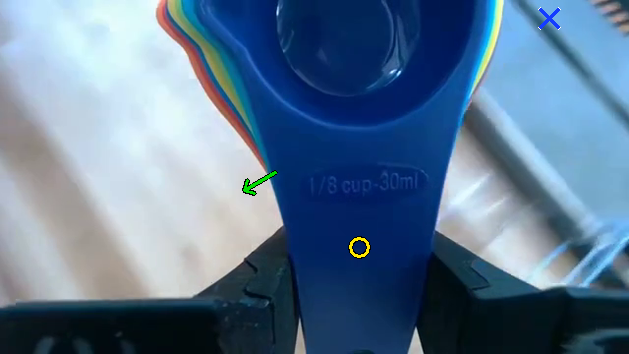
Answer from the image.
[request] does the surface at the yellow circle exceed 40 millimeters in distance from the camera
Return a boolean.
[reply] True
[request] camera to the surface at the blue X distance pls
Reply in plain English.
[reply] Seen from the camera, the surface at the blue X lies at a depth of 353 millimeters.
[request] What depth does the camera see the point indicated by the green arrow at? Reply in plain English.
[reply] The point indicated by the green arrow sits 279 millimeters from the camera.
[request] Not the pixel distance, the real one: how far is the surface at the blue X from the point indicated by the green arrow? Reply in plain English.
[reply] Straight-line distance, the surface at the blue X to the point indicated by the green arrow: 382 millimeters.
